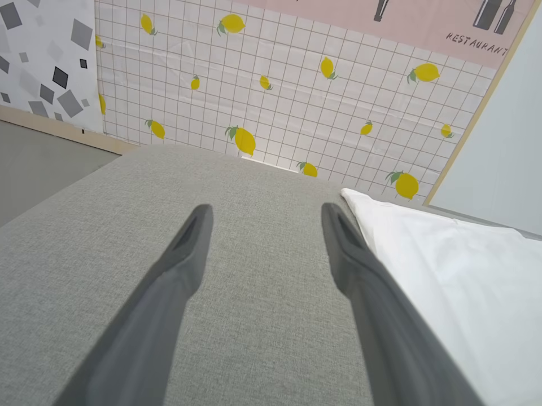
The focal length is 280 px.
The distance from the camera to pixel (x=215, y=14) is 778 millimeters.
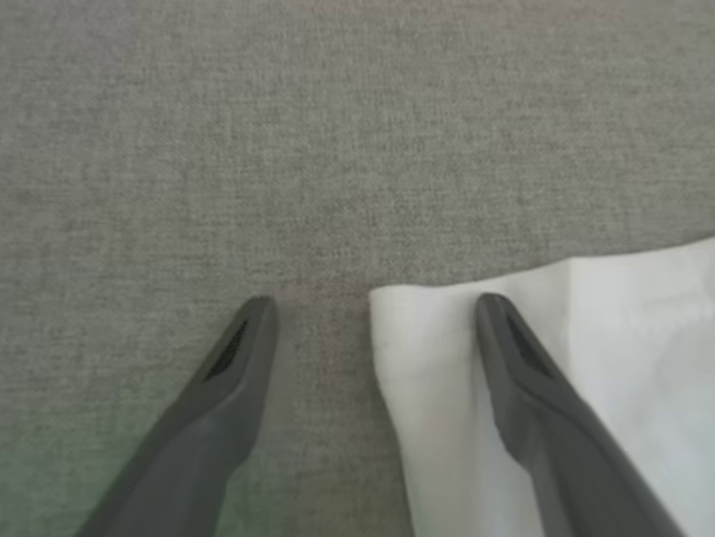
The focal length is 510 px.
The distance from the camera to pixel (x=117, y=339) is 97 millimeters.
